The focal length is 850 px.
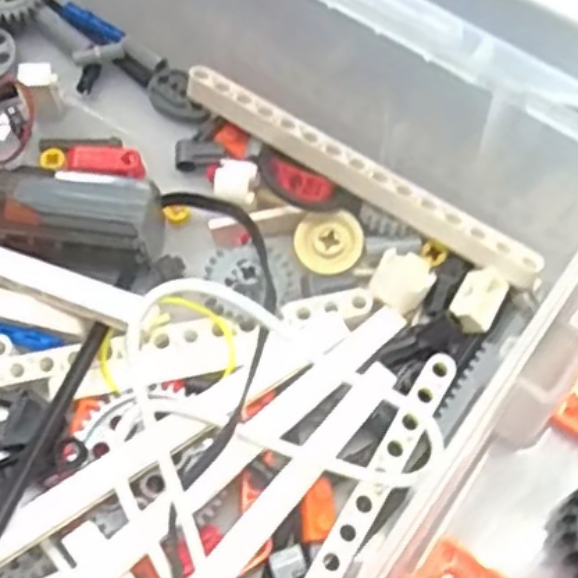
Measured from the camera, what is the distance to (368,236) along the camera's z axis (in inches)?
9.56

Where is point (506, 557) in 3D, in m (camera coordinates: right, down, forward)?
(0.056, 0.069, 0.216)

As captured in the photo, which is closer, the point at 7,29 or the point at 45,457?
the point at 45,457

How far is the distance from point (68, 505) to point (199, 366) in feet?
0.17

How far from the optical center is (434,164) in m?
0.24

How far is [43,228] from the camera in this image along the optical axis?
9.24 inches

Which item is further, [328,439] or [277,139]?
[277,139]

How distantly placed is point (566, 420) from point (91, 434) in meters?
0.13

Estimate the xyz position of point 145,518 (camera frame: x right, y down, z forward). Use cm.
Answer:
(-3.4, 5.5, 20.1)

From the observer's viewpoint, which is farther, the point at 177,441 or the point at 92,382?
the point at 92,382

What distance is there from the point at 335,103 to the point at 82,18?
0.303ft

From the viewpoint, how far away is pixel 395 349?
0.759ft

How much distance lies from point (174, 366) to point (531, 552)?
0.11 meters

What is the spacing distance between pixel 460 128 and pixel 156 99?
0.10 m

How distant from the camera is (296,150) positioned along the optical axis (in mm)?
249

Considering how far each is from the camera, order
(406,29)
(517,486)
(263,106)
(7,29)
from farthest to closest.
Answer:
(7,29)
(263,106)
(517,486)
(406,29)

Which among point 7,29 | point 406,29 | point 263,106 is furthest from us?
point 7,29

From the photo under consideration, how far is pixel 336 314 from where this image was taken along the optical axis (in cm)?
23.5

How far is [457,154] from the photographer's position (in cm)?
24.0

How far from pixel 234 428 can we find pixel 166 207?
0.244 feet

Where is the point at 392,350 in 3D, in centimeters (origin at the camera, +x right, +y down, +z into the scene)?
(2.8, 1.7, 23.1)

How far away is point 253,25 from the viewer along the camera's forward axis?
0.869 feet

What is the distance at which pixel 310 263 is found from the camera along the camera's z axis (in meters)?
0.24
